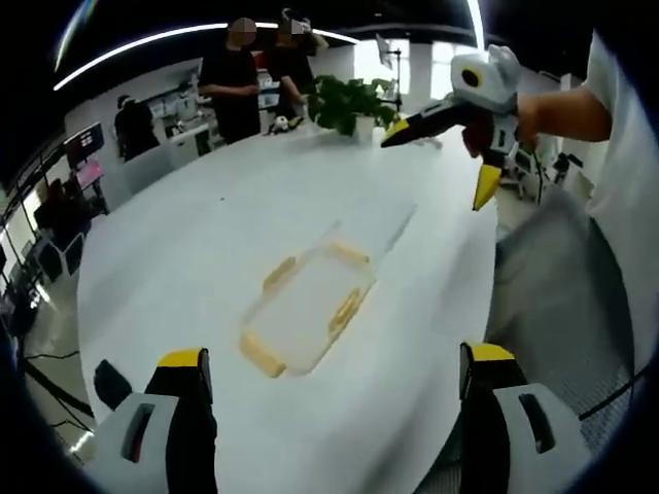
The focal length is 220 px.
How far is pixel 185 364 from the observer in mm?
72

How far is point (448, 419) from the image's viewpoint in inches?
5.78

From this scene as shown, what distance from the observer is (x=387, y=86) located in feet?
2.211

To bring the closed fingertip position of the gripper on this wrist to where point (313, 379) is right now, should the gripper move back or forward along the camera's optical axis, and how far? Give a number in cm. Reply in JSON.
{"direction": "forward", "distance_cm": 7.2}

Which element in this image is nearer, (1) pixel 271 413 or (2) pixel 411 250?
(1) pixel 271 413

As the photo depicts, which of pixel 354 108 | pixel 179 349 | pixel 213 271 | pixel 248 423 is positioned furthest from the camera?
pixel 354 108

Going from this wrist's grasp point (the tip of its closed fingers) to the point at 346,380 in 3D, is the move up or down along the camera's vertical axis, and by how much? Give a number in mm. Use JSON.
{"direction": "down", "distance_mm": 85}

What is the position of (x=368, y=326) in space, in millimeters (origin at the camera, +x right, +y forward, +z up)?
(39, 241, -91)

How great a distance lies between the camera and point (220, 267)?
31.9cm

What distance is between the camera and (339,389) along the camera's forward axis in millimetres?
187

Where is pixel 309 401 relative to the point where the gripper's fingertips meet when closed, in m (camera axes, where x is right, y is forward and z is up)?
(-0.023, 0.053, -0.102)

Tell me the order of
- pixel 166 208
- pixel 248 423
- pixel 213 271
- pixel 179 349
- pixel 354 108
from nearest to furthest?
pixel 248 423
pixel 179 349
pixel 213 271
pixel 166 208
pixel 354 108

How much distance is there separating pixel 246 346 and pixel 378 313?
0.162 metres

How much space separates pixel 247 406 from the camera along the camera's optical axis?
0.169m

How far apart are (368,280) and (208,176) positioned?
65.9 cm

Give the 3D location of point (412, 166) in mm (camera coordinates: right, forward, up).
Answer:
(235, 602, 248)

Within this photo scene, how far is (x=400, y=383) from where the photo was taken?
0.187 meters

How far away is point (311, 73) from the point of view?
4.497ft

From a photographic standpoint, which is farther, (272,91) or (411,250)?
(272,91)

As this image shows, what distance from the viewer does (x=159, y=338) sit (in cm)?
21.6

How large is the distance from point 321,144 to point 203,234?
0.588 metres

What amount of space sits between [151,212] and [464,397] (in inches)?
30.49

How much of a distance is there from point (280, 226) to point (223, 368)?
0.262 meters

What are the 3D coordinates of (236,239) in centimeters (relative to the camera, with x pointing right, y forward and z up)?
(-17.9, 37.0, 1.6)

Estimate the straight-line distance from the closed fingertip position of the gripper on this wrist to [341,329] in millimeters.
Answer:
121

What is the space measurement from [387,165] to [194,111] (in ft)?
13.694

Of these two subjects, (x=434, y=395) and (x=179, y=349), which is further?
(x=179, y=349)
